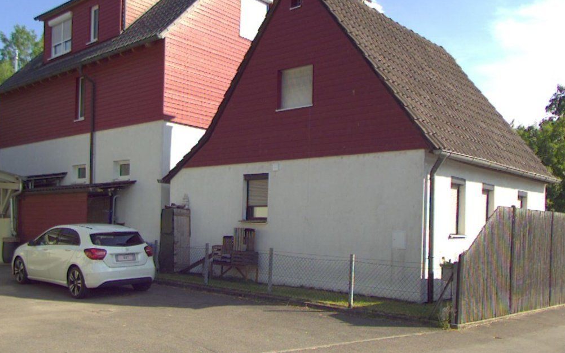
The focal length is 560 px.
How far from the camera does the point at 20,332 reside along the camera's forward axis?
320 inches

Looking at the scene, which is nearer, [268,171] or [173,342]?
[173,342]

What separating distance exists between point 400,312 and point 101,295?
657 centimetres

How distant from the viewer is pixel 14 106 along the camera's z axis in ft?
69.4

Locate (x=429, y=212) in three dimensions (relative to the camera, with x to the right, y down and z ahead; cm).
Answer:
(271, 66, 1067)

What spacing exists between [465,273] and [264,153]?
559 centimetres

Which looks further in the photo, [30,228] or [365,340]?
[30,228]

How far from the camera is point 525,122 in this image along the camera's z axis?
4307 centimetres

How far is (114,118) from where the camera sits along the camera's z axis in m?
16.9

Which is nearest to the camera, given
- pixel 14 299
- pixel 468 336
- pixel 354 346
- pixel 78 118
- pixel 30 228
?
pixel 354 346

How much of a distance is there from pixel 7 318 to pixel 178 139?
7965 millimetres

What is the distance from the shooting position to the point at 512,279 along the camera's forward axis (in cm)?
1022

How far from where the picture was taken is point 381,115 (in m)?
11.2

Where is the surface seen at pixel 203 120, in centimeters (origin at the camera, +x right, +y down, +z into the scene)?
(-244, -162, 1695)

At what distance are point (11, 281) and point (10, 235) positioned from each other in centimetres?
542

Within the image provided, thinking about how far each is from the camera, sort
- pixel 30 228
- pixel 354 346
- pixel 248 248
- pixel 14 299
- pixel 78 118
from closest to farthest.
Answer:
pixel 354 346, pixel 14 299, pixel 248 248, pixel 30 228, pixel 78 118

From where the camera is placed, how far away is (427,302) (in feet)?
34.5

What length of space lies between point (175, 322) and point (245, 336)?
5.72 feet

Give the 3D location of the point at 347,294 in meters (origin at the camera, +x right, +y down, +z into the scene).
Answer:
(1.14, 2.01, 9.85)

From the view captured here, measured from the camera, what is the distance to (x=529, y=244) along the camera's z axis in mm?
10877

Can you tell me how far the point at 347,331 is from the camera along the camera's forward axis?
8611mm

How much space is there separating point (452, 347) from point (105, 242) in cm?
696
